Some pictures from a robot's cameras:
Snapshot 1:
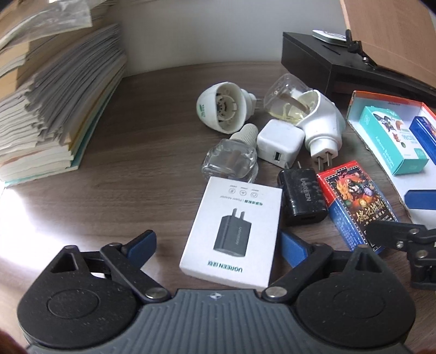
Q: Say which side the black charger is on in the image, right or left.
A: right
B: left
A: A
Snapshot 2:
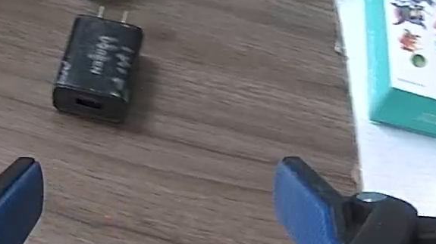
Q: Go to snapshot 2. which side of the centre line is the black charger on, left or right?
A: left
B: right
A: A
